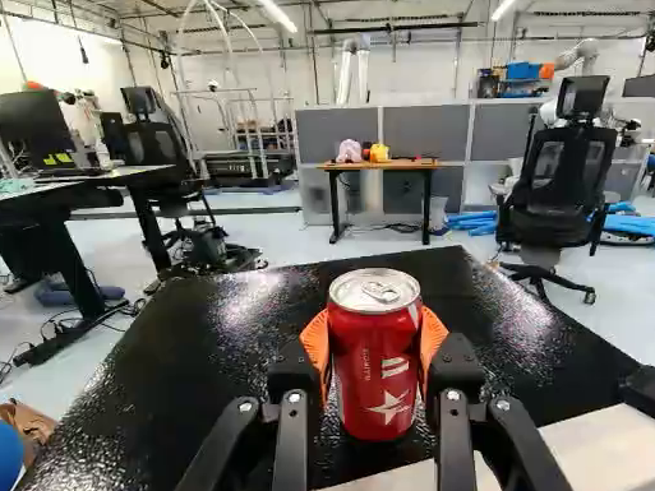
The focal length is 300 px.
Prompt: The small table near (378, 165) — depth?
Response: 254.2 centimeters

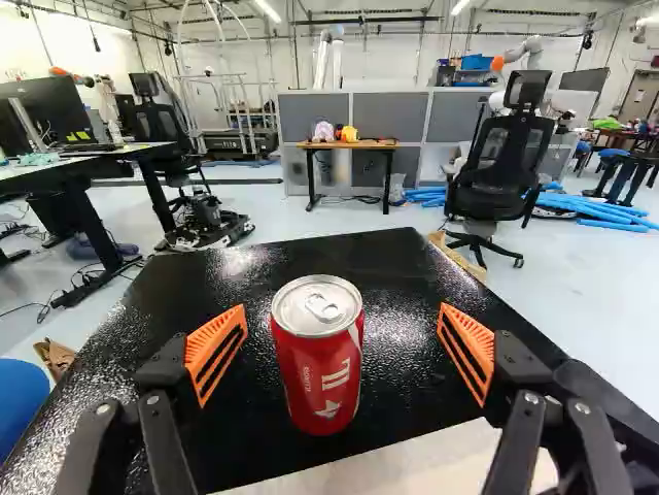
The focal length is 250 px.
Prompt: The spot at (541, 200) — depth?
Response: 261.2 centimeters

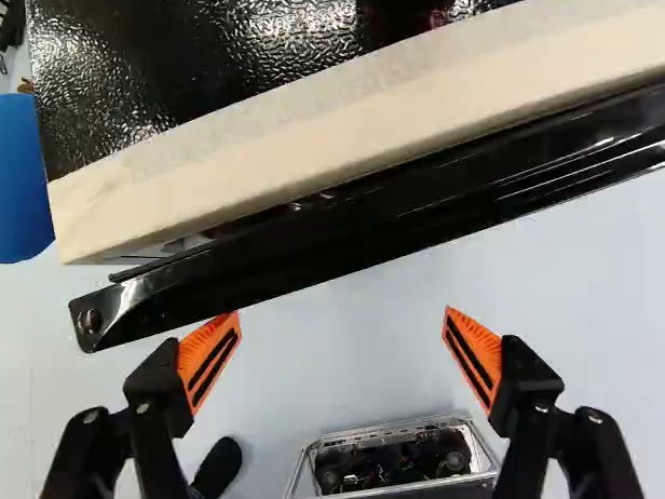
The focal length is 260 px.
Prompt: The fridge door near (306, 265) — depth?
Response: 14.7 centimeters

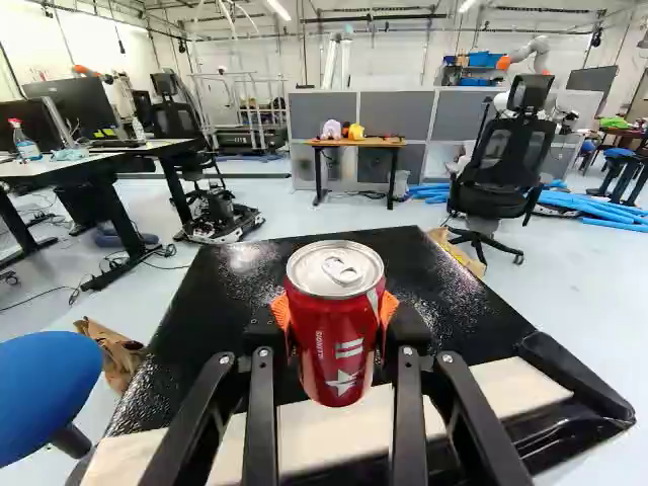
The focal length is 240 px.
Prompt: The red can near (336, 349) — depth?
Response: 13.7 centimeters

